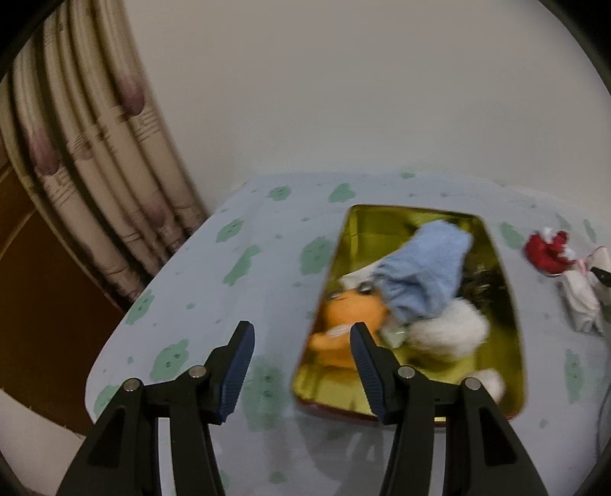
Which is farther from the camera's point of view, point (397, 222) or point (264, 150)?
point (264, 150)

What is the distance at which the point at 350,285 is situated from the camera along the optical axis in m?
0.236

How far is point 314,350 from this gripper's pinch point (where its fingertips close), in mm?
51

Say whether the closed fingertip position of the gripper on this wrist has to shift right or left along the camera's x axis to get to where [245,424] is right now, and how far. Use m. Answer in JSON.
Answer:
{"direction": "left", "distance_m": 0.046}

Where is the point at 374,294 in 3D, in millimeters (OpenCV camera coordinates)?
(62, 27, 190)

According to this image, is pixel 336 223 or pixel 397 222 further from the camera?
pixel 336 223

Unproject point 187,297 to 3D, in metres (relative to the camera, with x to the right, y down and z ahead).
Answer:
(-0.155, 0.047, 0.291)

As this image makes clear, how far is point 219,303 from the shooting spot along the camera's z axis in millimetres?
274

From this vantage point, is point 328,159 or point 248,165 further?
point 248,165

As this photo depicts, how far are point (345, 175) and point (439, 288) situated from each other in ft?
1.156

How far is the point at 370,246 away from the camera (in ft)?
0.971

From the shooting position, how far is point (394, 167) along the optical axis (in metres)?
0.414

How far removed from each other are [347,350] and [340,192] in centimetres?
31.6

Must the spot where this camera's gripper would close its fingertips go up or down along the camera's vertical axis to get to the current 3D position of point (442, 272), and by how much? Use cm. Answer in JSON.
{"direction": "up", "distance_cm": 2.7}

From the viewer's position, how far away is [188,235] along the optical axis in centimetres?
71.1

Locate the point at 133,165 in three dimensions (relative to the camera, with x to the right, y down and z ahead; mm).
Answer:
(-460, -268, 480)

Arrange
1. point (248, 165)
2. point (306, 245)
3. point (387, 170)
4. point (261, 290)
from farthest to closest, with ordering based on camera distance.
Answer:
point (248, 165) > point (387, 170) > point (306, 245) > point (261, 290)

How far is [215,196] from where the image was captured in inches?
26.33

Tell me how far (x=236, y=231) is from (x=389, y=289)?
0.282 meters

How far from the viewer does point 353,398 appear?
0.169 metres

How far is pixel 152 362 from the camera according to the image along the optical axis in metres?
0.219

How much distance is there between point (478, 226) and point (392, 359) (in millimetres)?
245

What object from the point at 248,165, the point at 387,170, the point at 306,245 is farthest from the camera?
the point at 248,165

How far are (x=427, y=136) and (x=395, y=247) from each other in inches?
9.80

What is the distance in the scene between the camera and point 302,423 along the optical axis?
15.6 cm

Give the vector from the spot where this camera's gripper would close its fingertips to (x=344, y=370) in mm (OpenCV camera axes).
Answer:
(38, 59, 56)

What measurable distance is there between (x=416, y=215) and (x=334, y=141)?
256 millimetres
